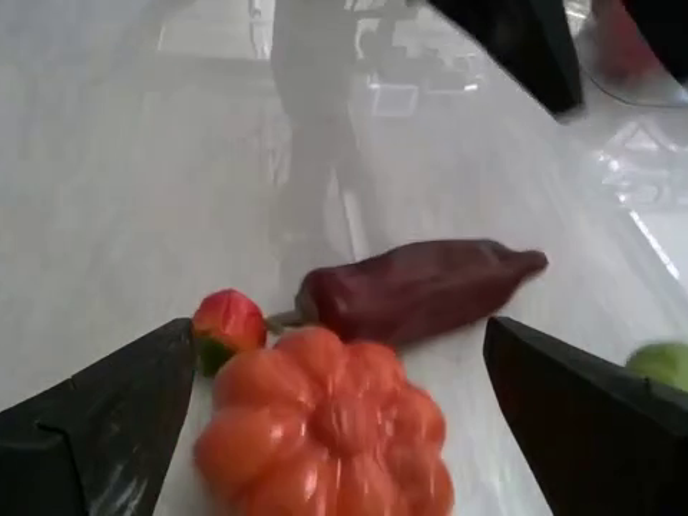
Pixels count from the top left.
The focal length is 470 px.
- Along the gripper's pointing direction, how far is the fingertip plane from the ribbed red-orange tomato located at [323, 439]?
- 0.8 centimetres
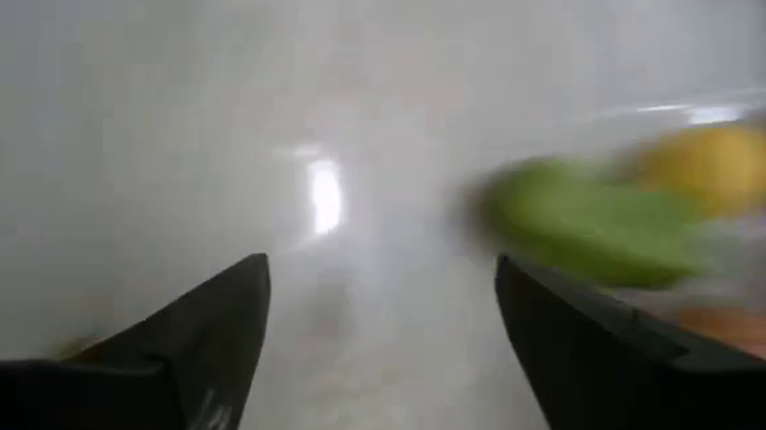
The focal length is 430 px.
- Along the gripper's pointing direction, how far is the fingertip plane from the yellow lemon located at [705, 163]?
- 10.8 centimetres
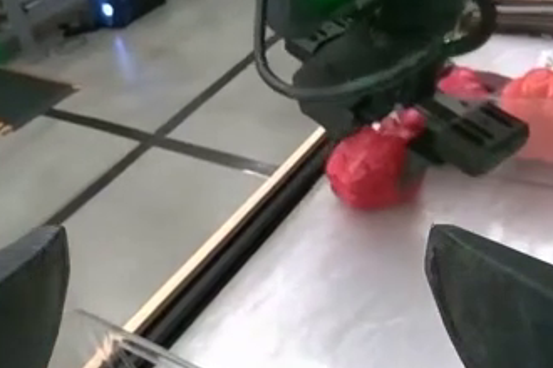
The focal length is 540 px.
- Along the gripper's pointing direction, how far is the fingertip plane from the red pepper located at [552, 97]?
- 31.8 centimetres
